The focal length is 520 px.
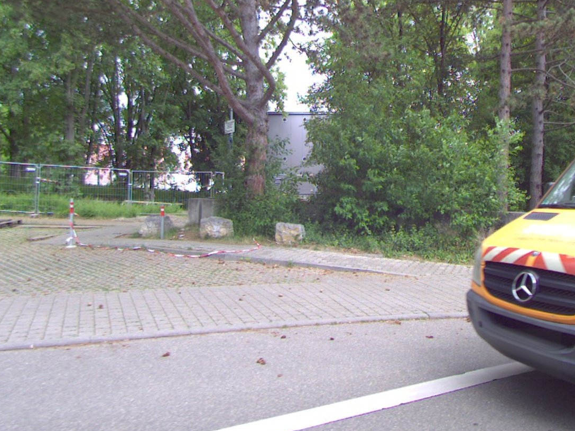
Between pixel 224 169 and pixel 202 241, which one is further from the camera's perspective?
pixel 224 169

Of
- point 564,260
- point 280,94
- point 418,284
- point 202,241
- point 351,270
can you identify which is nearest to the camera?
point 564,260

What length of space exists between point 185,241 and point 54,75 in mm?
14768

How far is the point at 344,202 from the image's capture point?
12.8 m

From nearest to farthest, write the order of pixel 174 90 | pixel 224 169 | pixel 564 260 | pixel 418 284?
pixel 564 260 < pixel 418 284 < pixel 224 169 < pixel 174 90

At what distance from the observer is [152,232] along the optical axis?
13.6 meters

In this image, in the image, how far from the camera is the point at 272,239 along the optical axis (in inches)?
495

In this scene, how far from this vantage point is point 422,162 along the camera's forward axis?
12382 mm

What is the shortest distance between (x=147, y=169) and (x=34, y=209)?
34.0 feet

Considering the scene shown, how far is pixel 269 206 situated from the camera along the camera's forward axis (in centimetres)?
1338

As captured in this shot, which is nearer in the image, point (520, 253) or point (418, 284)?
point (520, 253)

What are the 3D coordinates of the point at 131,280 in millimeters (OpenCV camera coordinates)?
(-2390, 960, 8262)

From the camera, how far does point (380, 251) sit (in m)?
11.4

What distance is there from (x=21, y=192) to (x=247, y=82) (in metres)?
12.2

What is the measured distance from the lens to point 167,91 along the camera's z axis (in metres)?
36.1

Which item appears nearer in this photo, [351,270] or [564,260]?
[564,260]

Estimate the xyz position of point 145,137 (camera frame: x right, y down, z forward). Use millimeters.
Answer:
(-7916, -4205, 29491)

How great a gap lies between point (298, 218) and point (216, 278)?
5.74 meters

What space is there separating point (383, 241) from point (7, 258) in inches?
301

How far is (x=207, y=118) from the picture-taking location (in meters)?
37.3

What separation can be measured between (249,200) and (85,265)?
587 centimetres

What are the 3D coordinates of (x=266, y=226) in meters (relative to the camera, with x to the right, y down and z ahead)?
(-0.52, 0.26, 13.15)

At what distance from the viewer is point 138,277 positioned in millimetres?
8487
